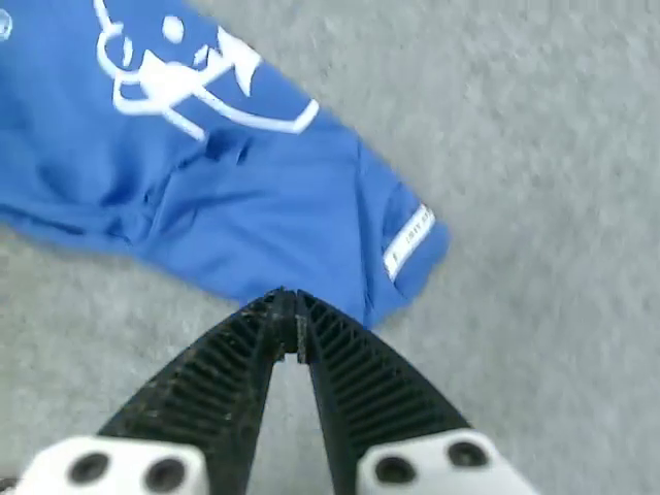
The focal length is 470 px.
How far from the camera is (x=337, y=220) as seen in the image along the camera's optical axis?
0.262m

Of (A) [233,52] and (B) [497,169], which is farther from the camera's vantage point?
(B) [497,169]

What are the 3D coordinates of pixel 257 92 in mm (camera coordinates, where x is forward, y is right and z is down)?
(266, -38, -84)

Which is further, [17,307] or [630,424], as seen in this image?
[630,424]

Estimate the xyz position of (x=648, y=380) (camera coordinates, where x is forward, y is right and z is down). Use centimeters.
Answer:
(36.4, 25.2, 10.8)

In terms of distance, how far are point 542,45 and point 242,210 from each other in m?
0.226

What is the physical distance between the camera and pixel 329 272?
0.845 feet

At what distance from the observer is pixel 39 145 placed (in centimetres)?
24.6

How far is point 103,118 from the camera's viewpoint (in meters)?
0.250

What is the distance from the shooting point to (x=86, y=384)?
0.268 metres

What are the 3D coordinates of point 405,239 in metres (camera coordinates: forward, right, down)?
(0.277, 0.048, -0.001)

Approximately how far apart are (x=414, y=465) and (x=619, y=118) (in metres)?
0.344

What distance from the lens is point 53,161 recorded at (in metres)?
0.246

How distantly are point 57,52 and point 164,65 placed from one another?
5.4 centimetres

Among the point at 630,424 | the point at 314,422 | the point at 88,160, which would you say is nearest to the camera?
the point at 88,160

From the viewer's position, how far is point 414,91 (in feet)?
0.959

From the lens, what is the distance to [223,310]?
0.281 meters

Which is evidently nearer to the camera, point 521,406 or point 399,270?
point 399,270

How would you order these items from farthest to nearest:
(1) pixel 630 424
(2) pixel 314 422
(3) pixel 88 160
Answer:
(1) pixel 630 424
(2) pixel 314 422
(3) pixel 88 160

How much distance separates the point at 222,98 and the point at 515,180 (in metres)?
0.197

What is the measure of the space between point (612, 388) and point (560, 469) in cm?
7.3

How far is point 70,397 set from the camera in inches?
10.52

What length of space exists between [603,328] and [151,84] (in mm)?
349
